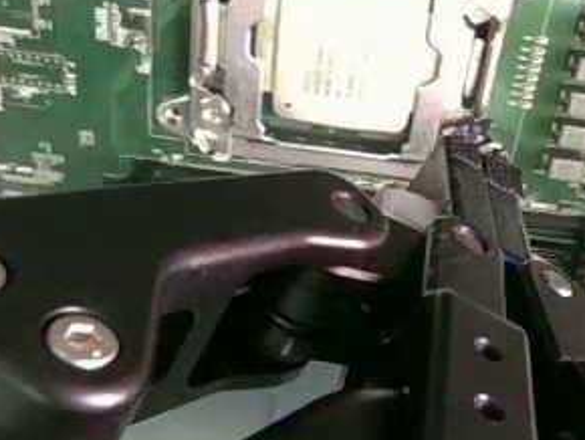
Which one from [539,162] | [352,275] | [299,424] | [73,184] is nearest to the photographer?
[299,424]

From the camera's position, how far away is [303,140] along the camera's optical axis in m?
0.23

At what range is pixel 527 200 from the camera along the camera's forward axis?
0.24 metres

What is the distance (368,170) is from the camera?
0.24m

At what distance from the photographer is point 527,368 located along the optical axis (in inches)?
3.69

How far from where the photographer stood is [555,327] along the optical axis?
0.11 meters

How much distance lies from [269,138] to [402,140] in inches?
1.51

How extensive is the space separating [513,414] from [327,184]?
0.04 metres

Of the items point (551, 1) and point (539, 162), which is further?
point (539, 162)

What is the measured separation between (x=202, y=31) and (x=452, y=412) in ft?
0.52

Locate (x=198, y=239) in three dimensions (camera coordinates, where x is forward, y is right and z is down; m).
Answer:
(0.095, -0.011, 0.002)

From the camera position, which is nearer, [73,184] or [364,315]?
[364,315]

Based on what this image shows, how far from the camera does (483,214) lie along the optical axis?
0.14 metres

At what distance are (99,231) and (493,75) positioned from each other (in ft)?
0.51

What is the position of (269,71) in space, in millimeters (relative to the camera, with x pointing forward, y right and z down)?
(222, -6, -41)

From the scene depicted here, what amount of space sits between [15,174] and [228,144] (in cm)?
6.7

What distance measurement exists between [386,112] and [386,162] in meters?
0.02

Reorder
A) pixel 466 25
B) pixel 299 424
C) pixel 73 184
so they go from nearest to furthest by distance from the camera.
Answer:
pixel 299 424
pixel 466 25
pixel 73 184

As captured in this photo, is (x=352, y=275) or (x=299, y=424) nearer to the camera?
(x=299, y=424)

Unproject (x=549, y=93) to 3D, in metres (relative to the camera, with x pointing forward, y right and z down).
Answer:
(0.223, 0.074, -0.036)

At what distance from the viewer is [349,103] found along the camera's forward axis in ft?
0.73

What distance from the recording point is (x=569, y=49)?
8.48 inches

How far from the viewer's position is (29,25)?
0.23 metres
